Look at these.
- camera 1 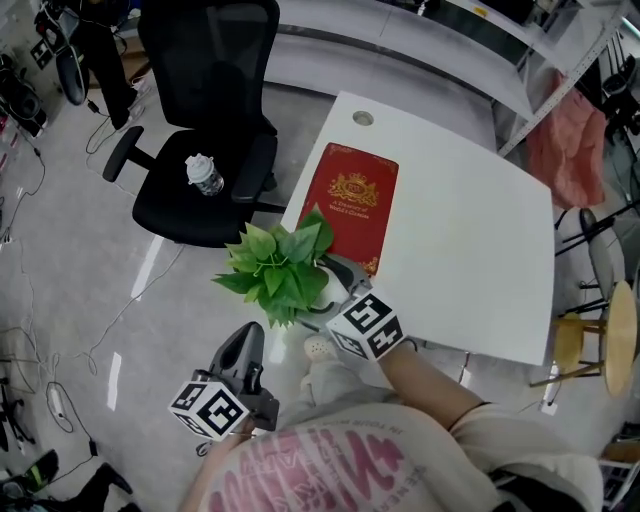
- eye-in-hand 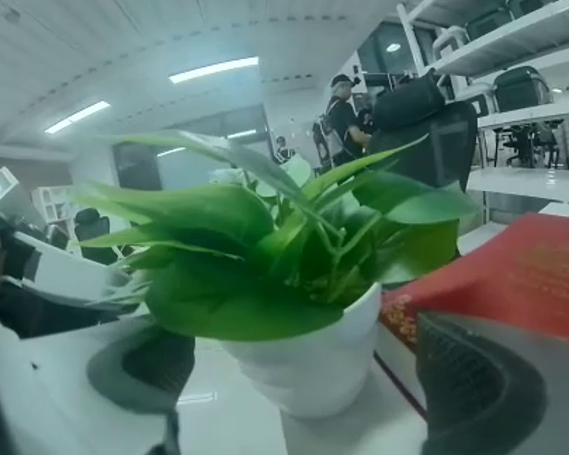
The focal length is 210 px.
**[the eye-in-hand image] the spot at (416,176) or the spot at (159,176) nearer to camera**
spot at (416,176)

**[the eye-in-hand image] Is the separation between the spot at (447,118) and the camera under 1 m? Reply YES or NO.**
YES

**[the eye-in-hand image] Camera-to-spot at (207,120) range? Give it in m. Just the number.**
4.42

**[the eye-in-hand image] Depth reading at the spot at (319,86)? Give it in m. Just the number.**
4.60

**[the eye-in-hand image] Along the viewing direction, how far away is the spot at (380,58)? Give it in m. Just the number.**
4.93

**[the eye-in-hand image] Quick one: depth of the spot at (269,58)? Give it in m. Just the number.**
3.22

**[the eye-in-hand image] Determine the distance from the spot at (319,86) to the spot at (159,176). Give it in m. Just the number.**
4.44

